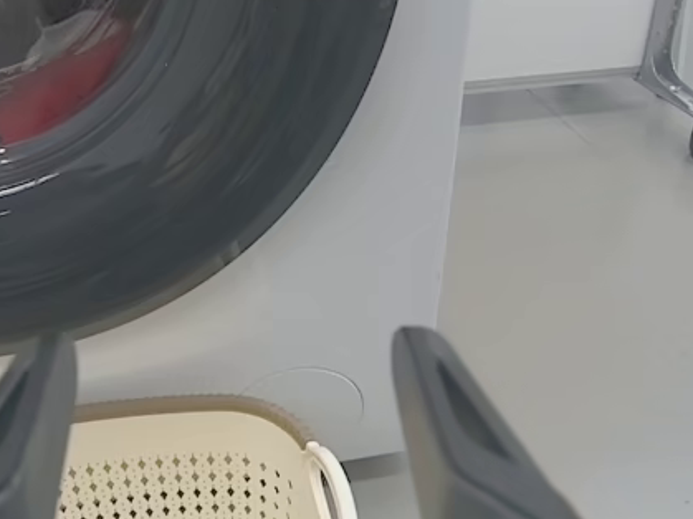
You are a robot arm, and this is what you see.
Query: Estimate the distance between the camera and the cream basket @ (x=222, y=425). (in centimetres) Tell me briefly.
Result: 55.5 cm or so.
Query: Determine whether the spot at pixel (x=316, y=124) is positioned farther from the camera than the white washing machine @ (x=439, y=129). Answer yes or no.
Result: No.
Query: How far from the camera would you say the spot at pixel (x=637, y=121) is? (in centimetres) Tell me briefly.
Result: Close to 134.9 cm.
Query: From this vantage point, how far off is the spot at pixel (x=273, y=501)? (in centimetres) Answer in a sentence.
Result: The spot at pixel (x=273, y=501) sits about 57.7 cm away.
Query: Distance of the spot at pixel (x=587, y=71) from the lens? (in centimetres) Tell me briefly.
Result: Roughly 131.0 cm from the viewpoint.
